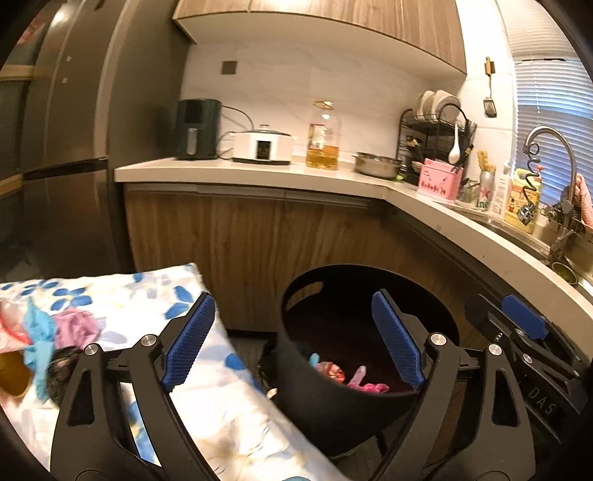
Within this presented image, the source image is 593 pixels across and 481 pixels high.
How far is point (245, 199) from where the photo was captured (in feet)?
2.349

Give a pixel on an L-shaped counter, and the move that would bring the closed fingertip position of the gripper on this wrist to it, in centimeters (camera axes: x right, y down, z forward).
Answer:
[334, 178], offset (12.8, -21.7, 56.5)

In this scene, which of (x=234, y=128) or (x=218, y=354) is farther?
(x=234, y=128)

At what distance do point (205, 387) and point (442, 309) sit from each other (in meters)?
0.307

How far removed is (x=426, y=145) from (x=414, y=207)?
0.951 metres

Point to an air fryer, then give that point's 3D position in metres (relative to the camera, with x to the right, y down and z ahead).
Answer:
(196,130), at (-0.431, -0.470, 0.861)

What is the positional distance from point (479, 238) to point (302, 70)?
3.932 feet

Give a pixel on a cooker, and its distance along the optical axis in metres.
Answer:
(263, 146), 0.867 metres

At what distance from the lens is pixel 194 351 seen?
83mm

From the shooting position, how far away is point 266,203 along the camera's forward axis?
0.728m

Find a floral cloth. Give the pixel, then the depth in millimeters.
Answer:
(208, 374), 209 millimeters

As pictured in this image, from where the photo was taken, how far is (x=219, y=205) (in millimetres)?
716

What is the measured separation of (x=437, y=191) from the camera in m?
0.653

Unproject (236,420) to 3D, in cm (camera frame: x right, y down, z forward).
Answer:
(-5.7, 18.3, 16.1)

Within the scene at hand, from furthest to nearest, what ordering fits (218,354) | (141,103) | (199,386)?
(141,103), (218,354), (199,386)

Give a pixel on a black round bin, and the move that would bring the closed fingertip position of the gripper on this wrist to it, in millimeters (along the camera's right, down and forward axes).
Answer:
[334,403], offset (35, 111, 22)

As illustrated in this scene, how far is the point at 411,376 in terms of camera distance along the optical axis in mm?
61

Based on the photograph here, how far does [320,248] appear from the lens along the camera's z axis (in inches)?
31.67

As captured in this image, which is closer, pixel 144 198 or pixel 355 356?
pixel 355 356

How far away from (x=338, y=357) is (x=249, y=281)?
51.3 centimetres

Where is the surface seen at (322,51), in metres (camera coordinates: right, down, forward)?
(0.165, -1.054, 0.965)

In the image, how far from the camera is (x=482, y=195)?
2.353 feet

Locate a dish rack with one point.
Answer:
(434, 130)
